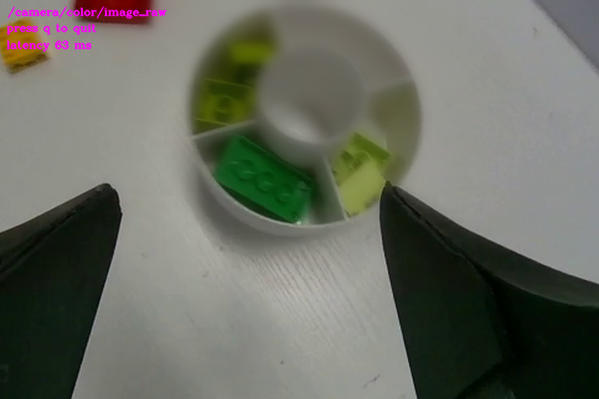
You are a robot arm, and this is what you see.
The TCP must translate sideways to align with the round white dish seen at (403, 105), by 93 mm right.
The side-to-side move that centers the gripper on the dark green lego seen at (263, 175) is 2 mm right.
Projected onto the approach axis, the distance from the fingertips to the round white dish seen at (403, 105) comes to 138 mm.
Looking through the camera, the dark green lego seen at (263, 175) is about 308 mm away.
